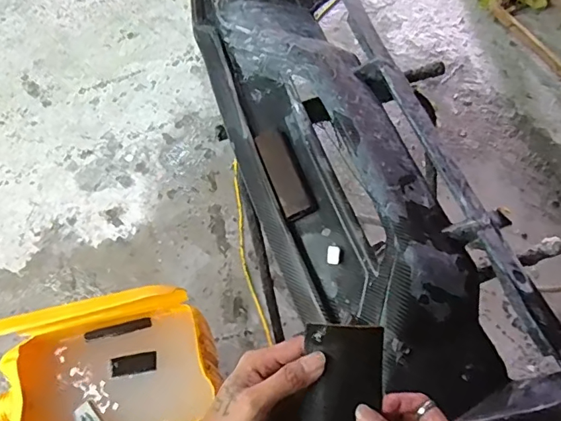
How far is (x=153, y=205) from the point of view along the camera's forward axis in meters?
1.691

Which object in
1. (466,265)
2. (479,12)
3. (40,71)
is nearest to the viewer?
(466,265)

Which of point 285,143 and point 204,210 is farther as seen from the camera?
point 204,210

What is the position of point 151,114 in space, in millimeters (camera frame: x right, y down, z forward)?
(-498, -370, 1859)

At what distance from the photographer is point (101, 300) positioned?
798mm

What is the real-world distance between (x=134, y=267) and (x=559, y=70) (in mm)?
1882

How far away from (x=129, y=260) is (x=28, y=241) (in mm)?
372

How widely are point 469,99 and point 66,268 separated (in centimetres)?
162.5

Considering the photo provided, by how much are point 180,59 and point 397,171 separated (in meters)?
1.512

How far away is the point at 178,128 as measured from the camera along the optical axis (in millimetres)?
1839

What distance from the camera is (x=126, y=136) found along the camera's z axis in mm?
1824

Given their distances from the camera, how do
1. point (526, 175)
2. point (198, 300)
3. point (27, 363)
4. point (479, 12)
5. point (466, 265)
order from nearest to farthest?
point (466, 265), point (27, 363), point (198, 300), point (526, 175), point (479, 12)

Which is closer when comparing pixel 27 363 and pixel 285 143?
pixel 285 143

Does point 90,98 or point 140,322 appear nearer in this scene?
point 140,322

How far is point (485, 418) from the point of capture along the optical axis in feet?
1.967

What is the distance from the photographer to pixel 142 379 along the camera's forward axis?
0.987m

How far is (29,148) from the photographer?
5.965 feet

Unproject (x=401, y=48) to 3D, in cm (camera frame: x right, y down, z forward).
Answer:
(51.3, -68.7, 204.0)

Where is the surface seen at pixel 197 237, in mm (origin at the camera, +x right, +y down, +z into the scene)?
(-282, 91, 1633)

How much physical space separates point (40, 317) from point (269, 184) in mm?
441

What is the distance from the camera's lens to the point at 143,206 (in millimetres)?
1690

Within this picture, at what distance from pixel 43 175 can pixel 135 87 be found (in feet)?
1.605

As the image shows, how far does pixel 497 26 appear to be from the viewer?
2124 millimetres
